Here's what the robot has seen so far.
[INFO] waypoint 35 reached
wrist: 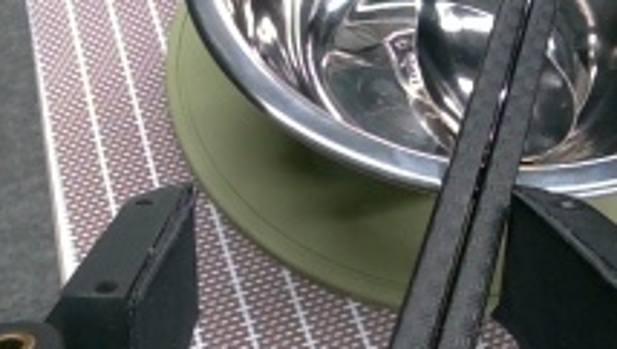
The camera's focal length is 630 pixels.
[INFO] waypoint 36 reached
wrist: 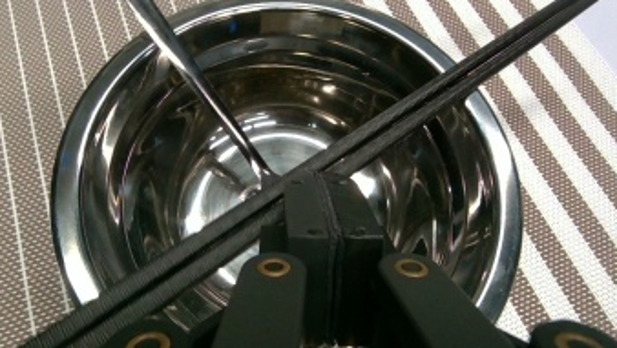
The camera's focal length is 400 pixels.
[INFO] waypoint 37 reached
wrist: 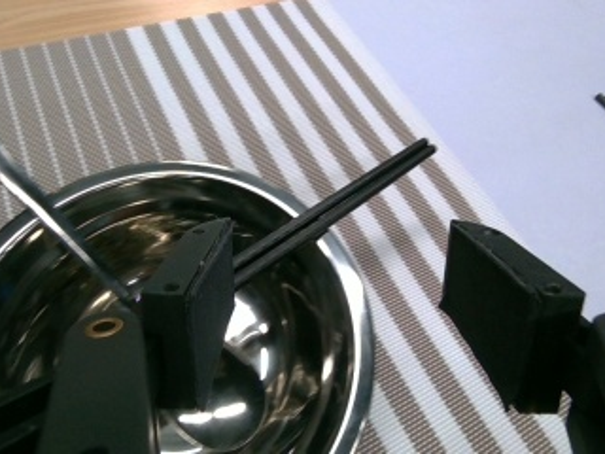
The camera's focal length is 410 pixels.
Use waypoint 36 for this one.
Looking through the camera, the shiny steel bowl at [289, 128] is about 0.17 meters away.
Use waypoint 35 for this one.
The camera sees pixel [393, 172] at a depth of 0.12 meters.
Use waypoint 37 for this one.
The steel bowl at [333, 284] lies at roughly 0.15 meters from the camera.
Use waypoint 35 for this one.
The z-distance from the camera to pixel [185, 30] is 0.19 meters.
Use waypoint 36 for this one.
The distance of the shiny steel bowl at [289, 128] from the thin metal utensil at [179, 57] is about 0.06 meters.
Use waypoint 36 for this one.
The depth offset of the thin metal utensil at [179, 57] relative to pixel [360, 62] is -0.02 meters.
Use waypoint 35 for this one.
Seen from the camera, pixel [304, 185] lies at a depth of 0.16 meters.
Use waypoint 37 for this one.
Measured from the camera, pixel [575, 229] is 0.24 meters away.
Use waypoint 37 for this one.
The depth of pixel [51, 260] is 0.15 meters.
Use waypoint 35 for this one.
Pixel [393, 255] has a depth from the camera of 0.16 meters.
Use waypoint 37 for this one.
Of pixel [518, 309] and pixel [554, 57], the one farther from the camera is pixel [554, 57].
